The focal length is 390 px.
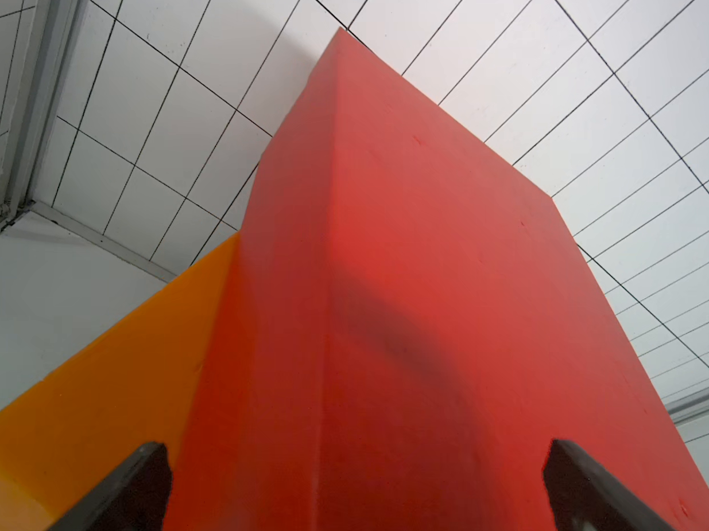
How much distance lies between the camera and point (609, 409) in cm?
18.9

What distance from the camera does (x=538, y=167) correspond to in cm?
52.1

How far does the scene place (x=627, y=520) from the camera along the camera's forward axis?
0.223 ft

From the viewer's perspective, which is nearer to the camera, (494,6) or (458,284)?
(458,284)

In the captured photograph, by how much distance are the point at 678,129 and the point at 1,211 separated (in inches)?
35.86

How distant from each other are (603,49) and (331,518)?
53.0cm

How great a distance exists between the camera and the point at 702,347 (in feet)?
2.37

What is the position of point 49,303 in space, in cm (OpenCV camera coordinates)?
(-40.6, 4.6, 50.2)

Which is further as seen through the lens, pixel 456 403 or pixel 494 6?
pixel 494 6

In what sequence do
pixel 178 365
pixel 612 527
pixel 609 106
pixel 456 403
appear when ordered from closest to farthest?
pixel 612 527 < pixel 456 403 < pixel 178 365 < pixel 609 106

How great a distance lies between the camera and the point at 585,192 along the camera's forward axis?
1.786 ft

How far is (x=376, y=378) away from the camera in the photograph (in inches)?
4.33

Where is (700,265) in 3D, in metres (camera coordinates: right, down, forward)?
(0.534, -0.002, 0.615)

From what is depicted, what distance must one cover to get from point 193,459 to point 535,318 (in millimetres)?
164

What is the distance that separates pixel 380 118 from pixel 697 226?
1.962ft

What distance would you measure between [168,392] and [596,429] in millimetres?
186

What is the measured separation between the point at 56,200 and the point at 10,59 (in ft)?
0.71

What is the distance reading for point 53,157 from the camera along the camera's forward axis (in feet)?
1.72

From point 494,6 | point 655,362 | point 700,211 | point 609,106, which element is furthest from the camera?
point 655,362

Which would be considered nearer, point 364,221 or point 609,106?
point 364,221

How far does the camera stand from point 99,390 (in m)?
0.16

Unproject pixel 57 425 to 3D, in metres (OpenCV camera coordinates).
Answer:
(-0.113, 0.057, 0.147)

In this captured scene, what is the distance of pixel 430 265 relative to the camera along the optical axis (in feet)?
0.53
